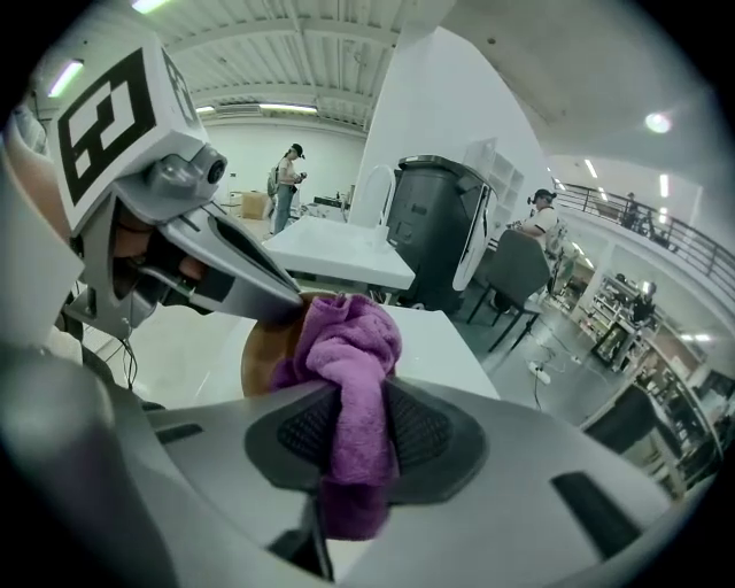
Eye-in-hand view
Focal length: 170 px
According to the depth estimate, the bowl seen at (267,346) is 117 millimeters from the camera.
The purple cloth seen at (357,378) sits 88 millimeters from the camera.
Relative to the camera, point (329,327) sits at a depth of 101 millimeters.
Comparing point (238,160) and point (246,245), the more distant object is point (238,160).
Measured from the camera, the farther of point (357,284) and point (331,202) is point (331,202).
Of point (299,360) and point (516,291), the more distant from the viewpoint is point (516,291).
